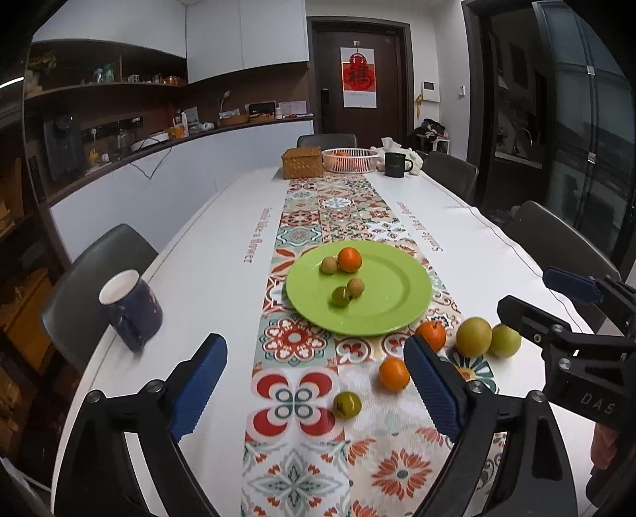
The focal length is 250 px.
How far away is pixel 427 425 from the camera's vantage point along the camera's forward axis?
0.19m

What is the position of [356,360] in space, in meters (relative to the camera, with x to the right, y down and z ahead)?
(0.049, 0.106, 0.271)

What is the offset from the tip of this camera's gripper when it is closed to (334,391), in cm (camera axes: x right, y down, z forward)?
(2.1, 9.5, 11.0)

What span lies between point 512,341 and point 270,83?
2.38m

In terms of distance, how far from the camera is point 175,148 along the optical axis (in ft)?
4.03

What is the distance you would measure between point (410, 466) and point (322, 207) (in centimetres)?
61.0

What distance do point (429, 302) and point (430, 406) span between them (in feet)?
0.84

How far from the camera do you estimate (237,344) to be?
0.983ft

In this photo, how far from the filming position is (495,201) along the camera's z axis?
170.1cm

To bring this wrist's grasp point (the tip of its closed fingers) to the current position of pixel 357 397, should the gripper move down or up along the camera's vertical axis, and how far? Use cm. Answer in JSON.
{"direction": "down", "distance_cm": 8.8}

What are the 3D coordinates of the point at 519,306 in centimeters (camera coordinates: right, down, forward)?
(12.1, 2.2, 10.6)

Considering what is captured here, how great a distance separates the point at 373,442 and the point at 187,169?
1.76m

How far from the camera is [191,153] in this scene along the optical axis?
1.44 meters

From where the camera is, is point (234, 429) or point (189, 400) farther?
point (234, 429)

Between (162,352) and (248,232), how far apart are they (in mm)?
348

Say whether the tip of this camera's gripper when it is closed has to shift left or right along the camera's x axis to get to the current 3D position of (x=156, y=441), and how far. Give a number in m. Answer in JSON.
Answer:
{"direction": "left", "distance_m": 0.045}

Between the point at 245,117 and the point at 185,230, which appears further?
the point at 245,117

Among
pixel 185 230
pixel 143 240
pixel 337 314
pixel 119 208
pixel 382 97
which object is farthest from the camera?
pixel 382 97

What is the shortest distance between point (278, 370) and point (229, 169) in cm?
202.4

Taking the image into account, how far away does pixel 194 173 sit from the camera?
1.52 metres

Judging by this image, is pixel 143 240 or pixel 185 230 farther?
pixel 185 230

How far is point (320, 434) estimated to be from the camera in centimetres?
20.0

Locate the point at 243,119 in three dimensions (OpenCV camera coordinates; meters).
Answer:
(-0.618, -1.301, 1.748)

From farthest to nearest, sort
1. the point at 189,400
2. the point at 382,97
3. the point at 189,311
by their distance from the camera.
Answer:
the point at 382,97, the point at 189,311, the point at 189,400

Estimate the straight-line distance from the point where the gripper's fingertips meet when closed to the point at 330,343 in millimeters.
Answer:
174

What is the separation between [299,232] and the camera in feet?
1.77

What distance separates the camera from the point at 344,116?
2067 mm
